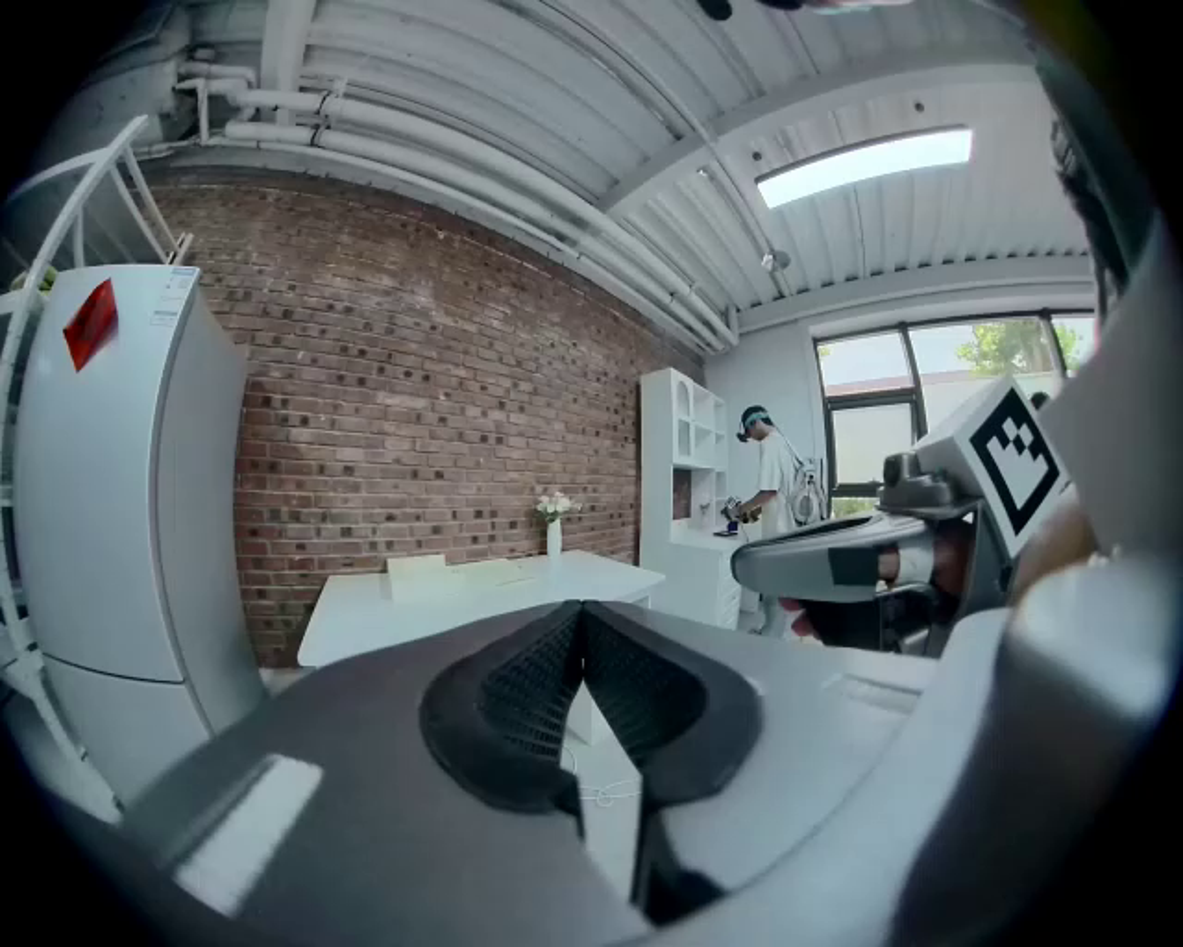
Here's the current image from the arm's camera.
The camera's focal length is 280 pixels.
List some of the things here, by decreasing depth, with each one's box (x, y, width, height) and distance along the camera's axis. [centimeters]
- white shelf cabinet: [641, 368, 98, 261]; 192.1 cm
- ceiling light: [762, 250, 29, 24]; 139.7 cm

